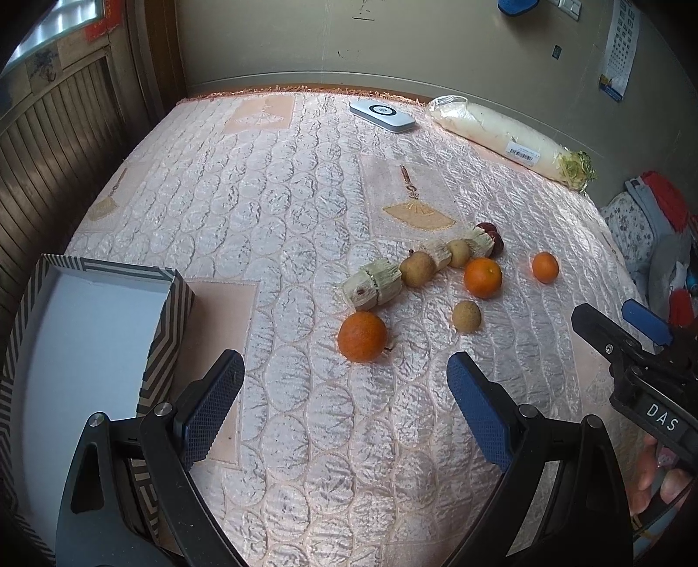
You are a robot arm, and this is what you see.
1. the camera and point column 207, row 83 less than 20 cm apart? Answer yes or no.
no
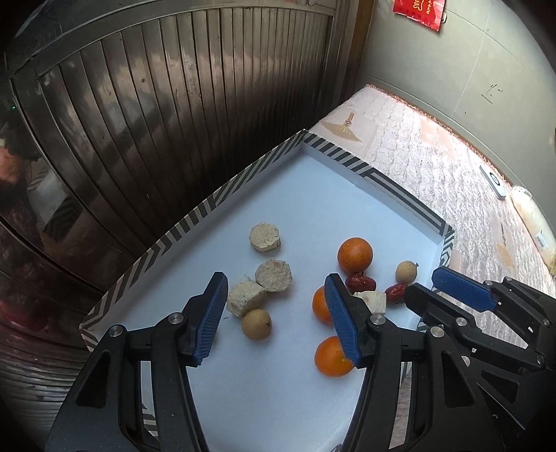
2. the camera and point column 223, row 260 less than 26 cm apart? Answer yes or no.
yes
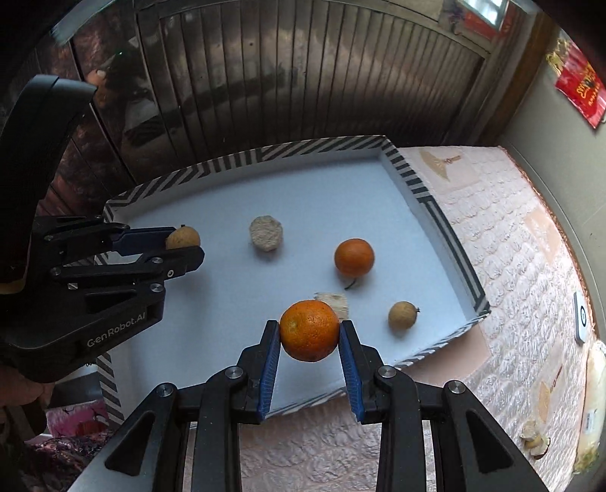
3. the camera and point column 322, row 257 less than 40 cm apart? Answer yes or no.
yes
